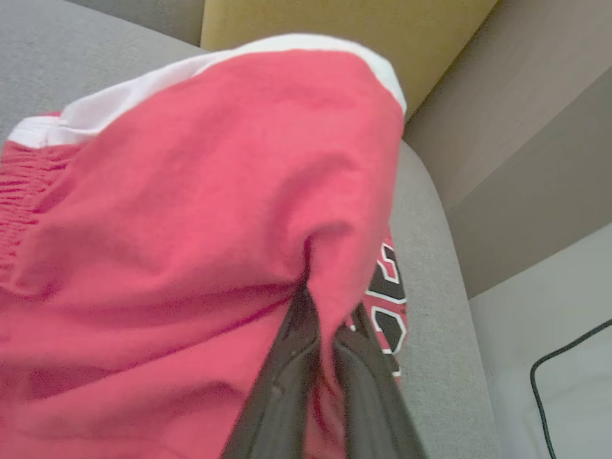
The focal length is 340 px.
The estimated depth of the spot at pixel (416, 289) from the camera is 289 mm.
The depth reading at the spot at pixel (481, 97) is 398 mm.
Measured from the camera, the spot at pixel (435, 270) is 317 mm away.
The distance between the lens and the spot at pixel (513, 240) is 472 mm.
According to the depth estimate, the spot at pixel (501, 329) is 556 mm from the camera.
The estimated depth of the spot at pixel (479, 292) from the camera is 604 mm.
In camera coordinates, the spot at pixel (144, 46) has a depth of 326 mm.
